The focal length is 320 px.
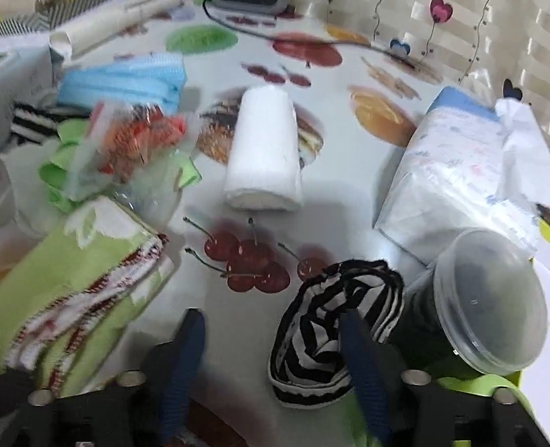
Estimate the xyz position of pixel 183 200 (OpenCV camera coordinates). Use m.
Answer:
(-0.054, -0.014, 0.181)

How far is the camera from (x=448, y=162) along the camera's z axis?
0.143 metres

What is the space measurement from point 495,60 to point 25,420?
2.234 feet

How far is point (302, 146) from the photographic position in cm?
22.3

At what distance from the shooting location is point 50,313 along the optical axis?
0.323ft

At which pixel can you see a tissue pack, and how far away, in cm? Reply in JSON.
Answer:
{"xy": [451, 169], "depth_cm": 13.9}

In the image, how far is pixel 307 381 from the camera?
0.115 m

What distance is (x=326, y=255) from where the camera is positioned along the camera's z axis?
6.87 inches

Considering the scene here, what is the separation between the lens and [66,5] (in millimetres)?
331

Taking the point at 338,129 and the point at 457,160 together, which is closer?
the point at 457,160

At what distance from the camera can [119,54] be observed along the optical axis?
0.276 metres

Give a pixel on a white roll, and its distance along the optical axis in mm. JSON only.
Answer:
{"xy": [264, 154], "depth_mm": 182}

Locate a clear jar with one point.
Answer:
(487,298)

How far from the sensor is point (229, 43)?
0.314m

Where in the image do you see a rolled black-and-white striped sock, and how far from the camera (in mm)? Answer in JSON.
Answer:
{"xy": [323, 339], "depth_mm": 125}

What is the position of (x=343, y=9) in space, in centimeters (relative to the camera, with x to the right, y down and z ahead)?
(12.2, -38.1, 46.0)

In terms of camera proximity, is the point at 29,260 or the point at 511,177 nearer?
the point at 29,260

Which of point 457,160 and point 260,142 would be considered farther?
point 260,142

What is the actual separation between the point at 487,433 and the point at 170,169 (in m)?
0.188

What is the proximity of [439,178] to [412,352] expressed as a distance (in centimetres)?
8.5

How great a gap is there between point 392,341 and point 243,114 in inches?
6.60
